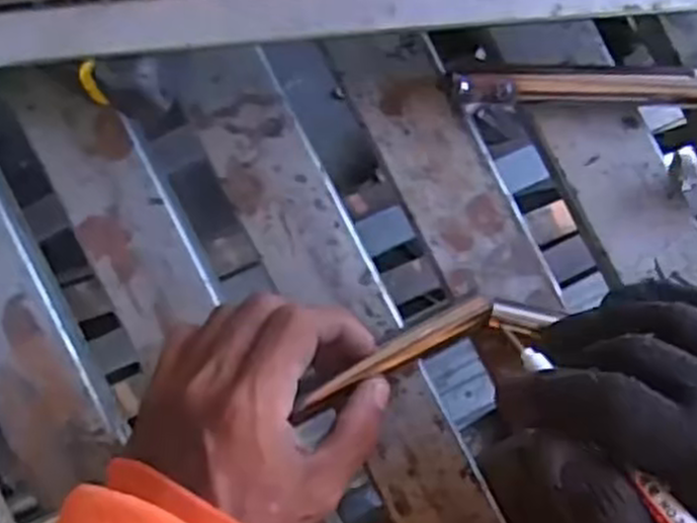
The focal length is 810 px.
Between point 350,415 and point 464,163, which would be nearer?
point 350,415

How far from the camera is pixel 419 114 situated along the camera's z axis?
40.4 cm

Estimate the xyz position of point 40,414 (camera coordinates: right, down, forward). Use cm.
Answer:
(-15.1, 7.7, 40.9)

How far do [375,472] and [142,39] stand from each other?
22.6 centimetres

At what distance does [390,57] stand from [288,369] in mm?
169

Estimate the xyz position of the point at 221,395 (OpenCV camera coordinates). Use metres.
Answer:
(-0.052, 0.056, 0.340)

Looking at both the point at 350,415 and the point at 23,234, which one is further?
the point at 23,234

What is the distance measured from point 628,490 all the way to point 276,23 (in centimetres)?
24.6

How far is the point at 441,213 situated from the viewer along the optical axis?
39.9 centimetres

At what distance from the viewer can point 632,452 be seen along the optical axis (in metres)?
0.28

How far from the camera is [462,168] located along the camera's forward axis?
0.40 meters

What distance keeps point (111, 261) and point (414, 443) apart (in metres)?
0.17

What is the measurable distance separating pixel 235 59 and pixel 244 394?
0.17m

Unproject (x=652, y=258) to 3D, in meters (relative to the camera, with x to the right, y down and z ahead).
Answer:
(0.150, -0.001, 0.386)

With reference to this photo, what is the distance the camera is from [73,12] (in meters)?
0.38

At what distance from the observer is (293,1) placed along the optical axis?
0.37 meters

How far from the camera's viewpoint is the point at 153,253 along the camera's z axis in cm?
41.1

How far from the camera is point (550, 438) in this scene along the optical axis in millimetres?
292

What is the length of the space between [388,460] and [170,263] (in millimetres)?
146

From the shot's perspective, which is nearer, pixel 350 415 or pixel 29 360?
pixel 350 415

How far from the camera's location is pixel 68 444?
40.8 cm
